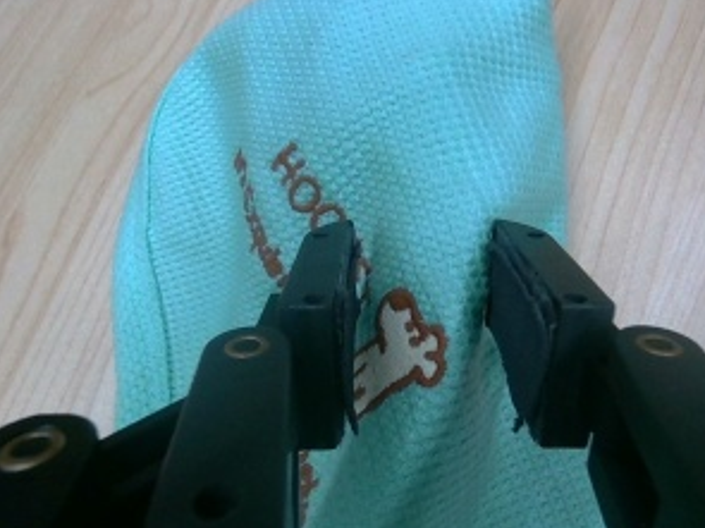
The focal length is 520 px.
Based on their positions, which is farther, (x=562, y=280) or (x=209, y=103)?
(x=209, y=103)

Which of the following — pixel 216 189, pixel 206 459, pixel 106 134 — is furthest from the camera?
pixel 106 134

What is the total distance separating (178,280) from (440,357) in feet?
0.31

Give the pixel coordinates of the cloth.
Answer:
[359,103]

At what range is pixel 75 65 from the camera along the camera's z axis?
18.1 cm

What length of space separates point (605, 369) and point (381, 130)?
0.07m

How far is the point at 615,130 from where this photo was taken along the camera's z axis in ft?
0.48

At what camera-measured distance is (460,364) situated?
0.09m

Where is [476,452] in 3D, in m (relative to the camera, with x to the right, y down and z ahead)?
(0.023, 0.035, 0.095)

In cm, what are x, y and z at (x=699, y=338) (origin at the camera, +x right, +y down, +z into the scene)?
(9.1, 1.9, 12.9)

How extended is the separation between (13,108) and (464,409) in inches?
6.99

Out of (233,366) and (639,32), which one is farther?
(639,32)

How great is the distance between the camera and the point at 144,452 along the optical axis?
67 mm

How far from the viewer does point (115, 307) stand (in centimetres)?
15.7

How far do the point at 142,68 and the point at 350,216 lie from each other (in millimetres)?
109

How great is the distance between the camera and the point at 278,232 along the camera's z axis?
0.12 metres

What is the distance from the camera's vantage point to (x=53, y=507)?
5.2 cm

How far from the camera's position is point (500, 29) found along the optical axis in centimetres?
12.1
